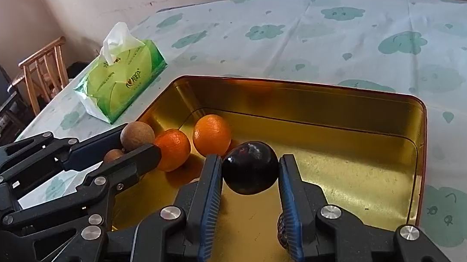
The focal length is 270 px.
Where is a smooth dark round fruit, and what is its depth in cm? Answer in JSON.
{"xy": [250, 167], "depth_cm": 11.2}
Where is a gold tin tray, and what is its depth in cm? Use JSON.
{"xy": [338, 129], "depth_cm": 21.9}
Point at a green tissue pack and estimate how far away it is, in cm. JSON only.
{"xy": [122, 78], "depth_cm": 34.5}
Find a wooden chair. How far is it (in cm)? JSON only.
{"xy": [45, 69], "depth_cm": 103.8}
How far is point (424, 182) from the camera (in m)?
0.114
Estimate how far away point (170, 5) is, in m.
0.930
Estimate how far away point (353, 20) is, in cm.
35.2
